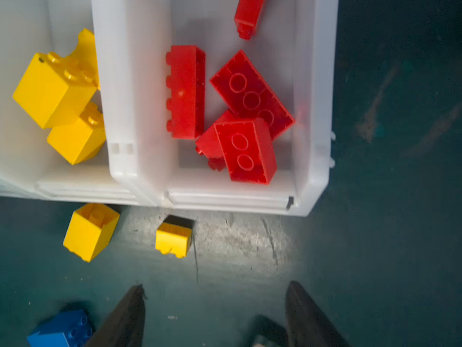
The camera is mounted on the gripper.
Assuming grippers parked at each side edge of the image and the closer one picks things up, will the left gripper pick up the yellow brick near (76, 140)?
Yes
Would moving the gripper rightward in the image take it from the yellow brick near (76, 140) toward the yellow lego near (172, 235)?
Yes
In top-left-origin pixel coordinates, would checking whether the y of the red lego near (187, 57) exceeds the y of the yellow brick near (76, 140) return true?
No
